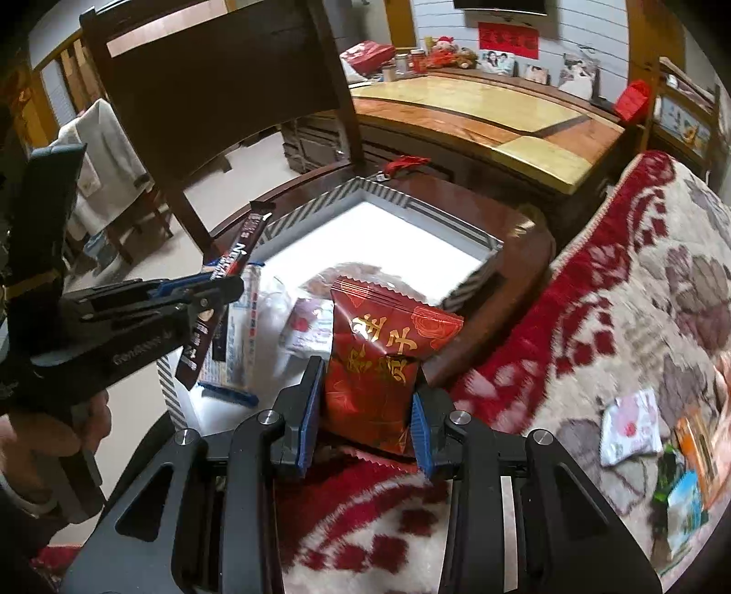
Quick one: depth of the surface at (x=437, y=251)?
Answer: Roughly 29.3 centimeters
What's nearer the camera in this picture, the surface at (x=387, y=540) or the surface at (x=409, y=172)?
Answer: The surface at (x=387, y=540)
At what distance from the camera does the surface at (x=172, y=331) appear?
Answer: Roughly 10.8 centimeters
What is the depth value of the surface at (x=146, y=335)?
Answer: Roughly 9.2 centimeters
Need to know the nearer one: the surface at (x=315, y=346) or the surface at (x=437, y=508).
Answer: The surface at (x=437, y=508)
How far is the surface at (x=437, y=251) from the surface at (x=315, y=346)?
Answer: Roughly 16.4 centimeters
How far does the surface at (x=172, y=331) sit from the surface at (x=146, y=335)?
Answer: Roughly 1.6 centimeters
